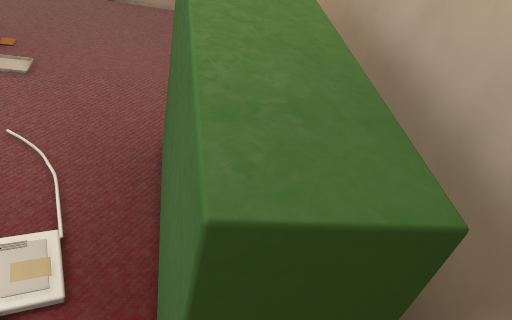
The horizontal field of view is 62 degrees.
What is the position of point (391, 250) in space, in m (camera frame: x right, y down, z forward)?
(0.200, 0.134, 0.627)

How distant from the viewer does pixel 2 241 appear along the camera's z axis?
5.564 ft

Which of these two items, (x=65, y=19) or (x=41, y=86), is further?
(x=65, y=19)

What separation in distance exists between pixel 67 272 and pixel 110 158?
0.71 m

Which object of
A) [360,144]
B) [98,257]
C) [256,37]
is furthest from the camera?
[98,257]

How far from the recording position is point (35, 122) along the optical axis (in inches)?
92.07

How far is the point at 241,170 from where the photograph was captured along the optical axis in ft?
2.02

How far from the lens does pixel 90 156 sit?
2.23 meters

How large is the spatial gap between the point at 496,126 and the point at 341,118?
22.17 inches

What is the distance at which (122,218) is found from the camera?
6.429ft

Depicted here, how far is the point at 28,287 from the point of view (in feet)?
5.14

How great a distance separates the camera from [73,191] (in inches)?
79.57

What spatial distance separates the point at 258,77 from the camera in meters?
0.84

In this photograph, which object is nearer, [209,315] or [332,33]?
[209,315]

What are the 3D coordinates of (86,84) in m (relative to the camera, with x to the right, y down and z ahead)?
(-1.084, -0.483, 2.717)

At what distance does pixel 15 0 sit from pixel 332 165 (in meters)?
3.65

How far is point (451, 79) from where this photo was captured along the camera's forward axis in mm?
1284

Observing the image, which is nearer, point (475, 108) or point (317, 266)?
point (317, 266)

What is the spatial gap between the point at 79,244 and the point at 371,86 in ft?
4.70

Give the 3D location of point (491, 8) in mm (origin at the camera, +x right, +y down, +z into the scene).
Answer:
(636, -409, 1148)

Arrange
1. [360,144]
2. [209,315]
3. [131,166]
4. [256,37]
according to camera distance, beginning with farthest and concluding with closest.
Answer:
[131,166], [256,37], [360,144], [209,315]

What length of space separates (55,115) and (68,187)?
59.7 cm

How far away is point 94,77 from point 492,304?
2.56 m
